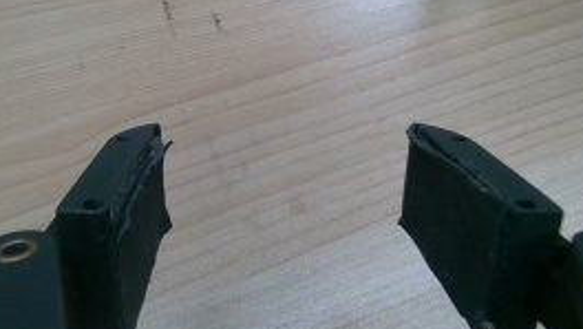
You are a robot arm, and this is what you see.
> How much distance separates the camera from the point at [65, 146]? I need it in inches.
6.8 in.
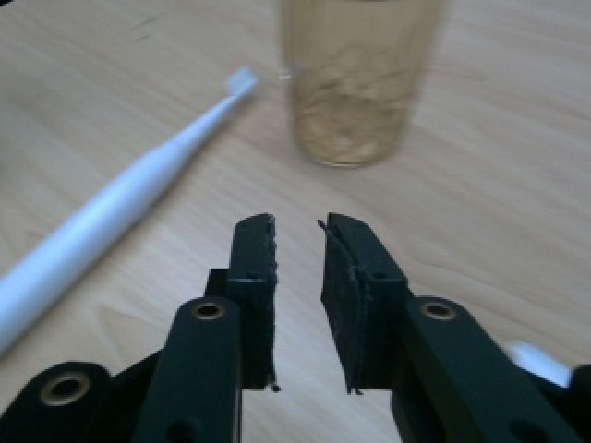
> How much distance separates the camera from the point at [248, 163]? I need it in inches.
9.7 in.
